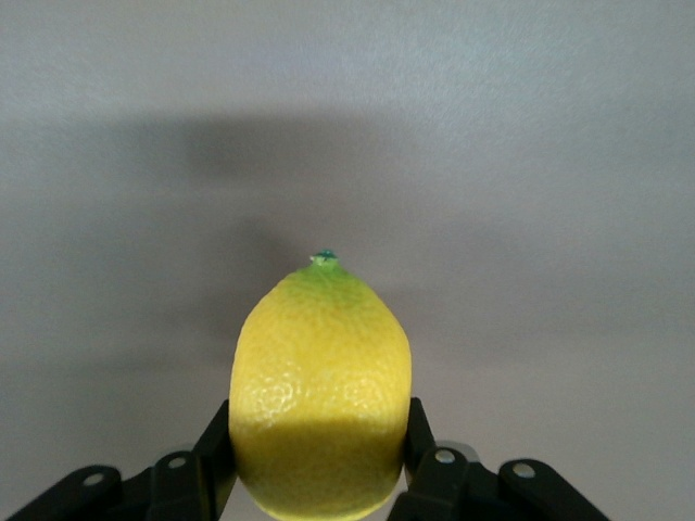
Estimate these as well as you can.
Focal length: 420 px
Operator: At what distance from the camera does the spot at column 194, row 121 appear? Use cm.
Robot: 20.5 centimetres
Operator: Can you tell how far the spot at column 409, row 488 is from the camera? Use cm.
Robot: 9.5 centimetres
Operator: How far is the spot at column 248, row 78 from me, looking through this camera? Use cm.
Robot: 19.8 centimetres
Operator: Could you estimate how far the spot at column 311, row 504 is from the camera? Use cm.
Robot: 11.8 centimetres
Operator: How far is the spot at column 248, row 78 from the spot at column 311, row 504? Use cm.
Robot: 17.9 centimetres
